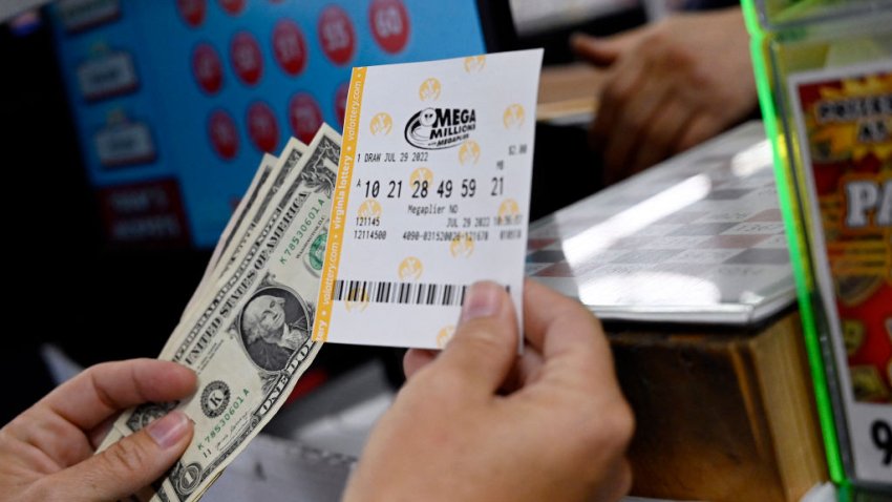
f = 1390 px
Query: From this vantage point, how far off is the red and yellow sign at <854, 213>?
Result: 69.2 centimetres
Query: Out of the surface at <406, 151> and the surface at <190, 336>, which is closer in?
Result: the surface at <406, 151>
Query: What's the distance from my viewpoint to the surface at <565, 312>?
Result: 73.4 centimetres
Query: How far away does the surface at <517, 167> sit from the point where this was shot?
Result: 76.2 centimetres
Query: Tell me the distance between the red and yellow sign at <854, 213> and the surface at <565, 312>.
Result: 15.5 centimetres
